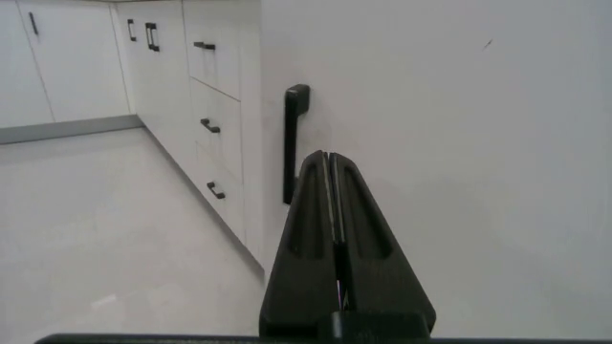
Q: Depth-wise, how much farther is the spot at pixel 28,48 than the spot at pixel 188,66?
A: 56.7 cm
Q: which of the spot at pixel 578,308 and the spot at pixel 20,329 does the camera see from farther away
A: the spot at pixel 20,329
Q: Now find how far the spot at pixel 28,48 is from the spot at pixel 503,13.
A: 214.1 cm
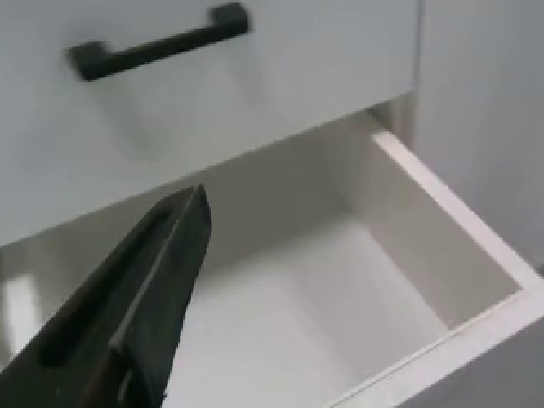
Q: Depth-wise, how much farther is the spot at pixel 528,229 than the spot at pixel 36,77?
A: 41.7 cm
Q: which of the spot at pixel 366,245 and the spot at pixel 358,359 does the camera see from farther away
A: the spot at pixel 366,245
Q: Now find how far the spot at pixel 521,178 is from the spot at pixel 528,229.
A: 13.8 cm
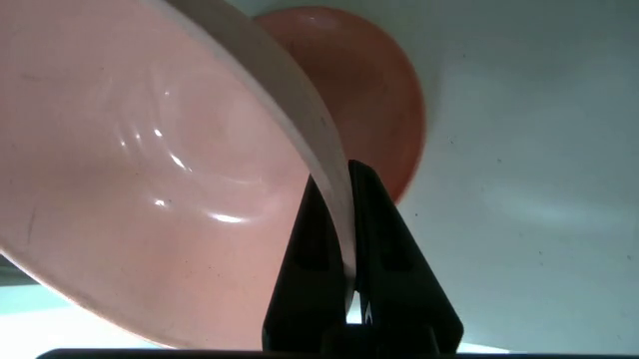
Q: which of the spot at pixel 92,47 and the spot at pixel 453,270 does the camera see from farther away
A: the spot at pixel 453,270
Q: Now find how far the spot at pixel 468,143 is from the spot at pixel 92,47.
A: 19.0 cm
